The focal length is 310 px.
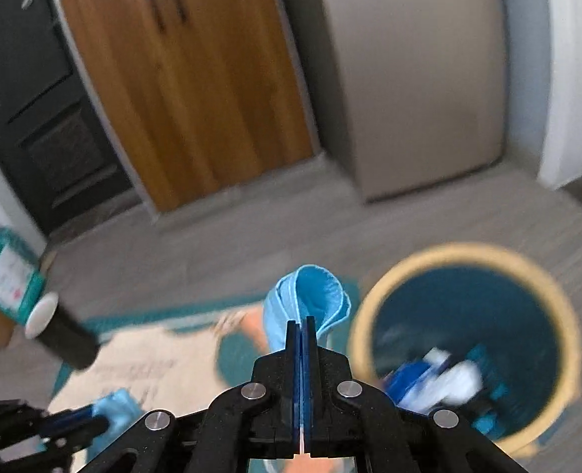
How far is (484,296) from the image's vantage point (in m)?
0.353

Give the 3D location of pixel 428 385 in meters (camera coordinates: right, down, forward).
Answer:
(0.189, 0.203, 0.358)

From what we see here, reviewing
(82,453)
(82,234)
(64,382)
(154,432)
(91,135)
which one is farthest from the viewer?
(82,234)

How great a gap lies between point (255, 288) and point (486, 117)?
2.789 feet

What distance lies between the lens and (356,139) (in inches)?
29.33

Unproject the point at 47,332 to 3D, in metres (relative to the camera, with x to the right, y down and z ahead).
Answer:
(-0.359, 0.132, 0.330)

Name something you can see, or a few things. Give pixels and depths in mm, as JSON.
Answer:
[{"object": "bin", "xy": [467, 253], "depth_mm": 344}]

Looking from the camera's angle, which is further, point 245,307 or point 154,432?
point 245,307

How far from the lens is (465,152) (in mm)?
824

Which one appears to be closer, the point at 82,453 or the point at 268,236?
the point at 82,453

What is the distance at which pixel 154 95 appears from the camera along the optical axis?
772 mm

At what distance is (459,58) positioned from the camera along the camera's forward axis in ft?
2.095

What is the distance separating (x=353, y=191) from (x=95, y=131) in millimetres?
1235

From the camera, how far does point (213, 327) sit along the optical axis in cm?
40.0

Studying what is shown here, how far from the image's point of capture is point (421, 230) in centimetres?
76.0

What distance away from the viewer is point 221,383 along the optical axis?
33.5 centimetres

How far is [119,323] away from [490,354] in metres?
0.609

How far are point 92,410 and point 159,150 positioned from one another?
85.0 centimetres
